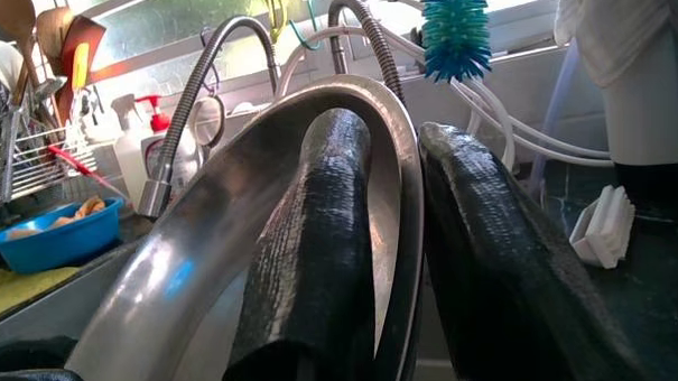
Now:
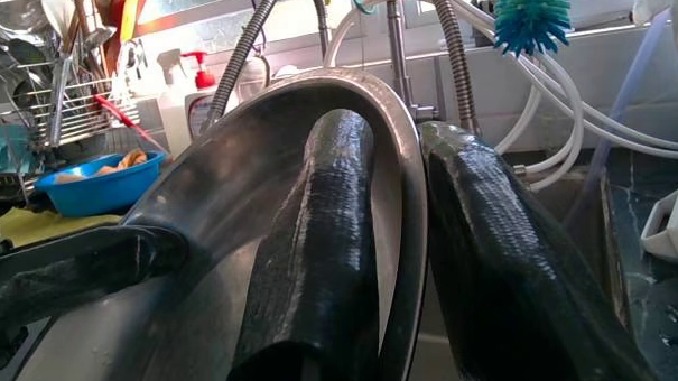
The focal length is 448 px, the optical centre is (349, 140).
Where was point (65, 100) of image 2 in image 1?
[16, 153]
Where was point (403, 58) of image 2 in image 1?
hidden
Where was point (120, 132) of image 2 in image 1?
[77, 181]
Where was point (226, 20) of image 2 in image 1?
[181, 62]
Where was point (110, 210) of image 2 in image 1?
[68, 262]
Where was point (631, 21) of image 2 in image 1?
[554, 43]
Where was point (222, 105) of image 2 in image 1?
[173, 148]
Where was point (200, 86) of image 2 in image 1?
[156, 129]
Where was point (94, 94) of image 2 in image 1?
[47, 145]
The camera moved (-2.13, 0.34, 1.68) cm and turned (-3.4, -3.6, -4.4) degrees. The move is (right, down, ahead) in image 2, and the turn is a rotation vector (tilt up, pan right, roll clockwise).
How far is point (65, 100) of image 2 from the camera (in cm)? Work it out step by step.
In image 1: (16, 153)
Lens distortion: small
Without the rotation = (16, 153) rotated by (3.4, 3.6, 4.4) degrees = (58, 103)
Parallax in x = 58 - 65 = -7 px, too small to triangulate
Depth ≈ 70.4 cm
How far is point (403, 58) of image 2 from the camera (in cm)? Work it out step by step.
In image 1: hidden, so can't triangulate
Depth ≈ 50.6 cm
